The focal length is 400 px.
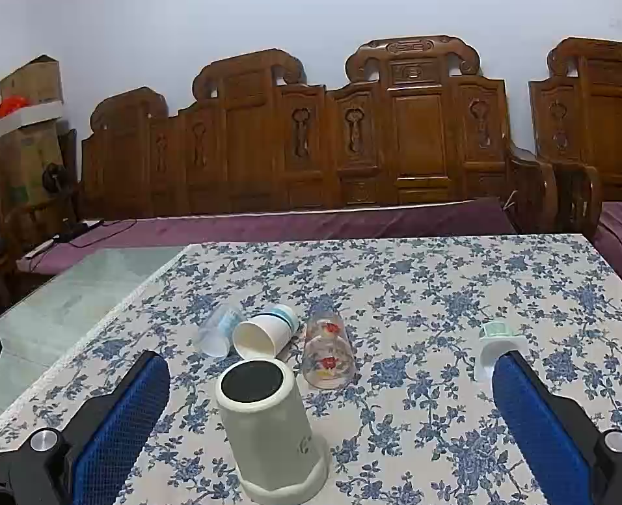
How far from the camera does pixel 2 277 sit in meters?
1.627

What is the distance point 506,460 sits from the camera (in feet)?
1.088

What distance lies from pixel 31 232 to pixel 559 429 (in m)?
2.183

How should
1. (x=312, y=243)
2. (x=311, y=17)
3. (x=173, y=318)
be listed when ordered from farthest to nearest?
(x=311, y=17), (x=312, y=243), (x=173, y=318)

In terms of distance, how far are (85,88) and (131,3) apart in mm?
559

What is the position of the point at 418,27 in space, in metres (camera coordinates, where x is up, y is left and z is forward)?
(0.886, -0.412, 1.356)

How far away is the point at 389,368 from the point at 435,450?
148 millimetres

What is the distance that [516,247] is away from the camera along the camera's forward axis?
77.2 centimetres

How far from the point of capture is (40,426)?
1.438 feet

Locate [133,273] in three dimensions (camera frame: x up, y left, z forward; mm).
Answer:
(-54, 443, 927)

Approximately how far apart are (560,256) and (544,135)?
2.783ft

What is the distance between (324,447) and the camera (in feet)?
1.304

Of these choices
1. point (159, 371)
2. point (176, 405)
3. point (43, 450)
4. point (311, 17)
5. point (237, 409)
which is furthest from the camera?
point (311, 17)

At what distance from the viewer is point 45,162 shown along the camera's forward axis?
181.0 centimetres

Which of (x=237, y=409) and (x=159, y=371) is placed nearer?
(x=159, y=371)

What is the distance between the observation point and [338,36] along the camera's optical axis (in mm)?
1459

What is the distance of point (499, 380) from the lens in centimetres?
10.9

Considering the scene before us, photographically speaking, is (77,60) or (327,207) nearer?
(327,207)

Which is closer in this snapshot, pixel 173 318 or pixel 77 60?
pixel 173 318

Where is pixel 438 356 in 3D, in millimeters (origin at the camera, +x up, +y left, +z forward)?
(-141, -170, 507)

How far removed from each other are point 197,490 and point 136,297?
0.535 meters

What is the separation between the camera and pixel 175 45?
1.661 m

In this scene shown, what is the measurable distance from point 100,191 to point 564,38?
7.696 ft
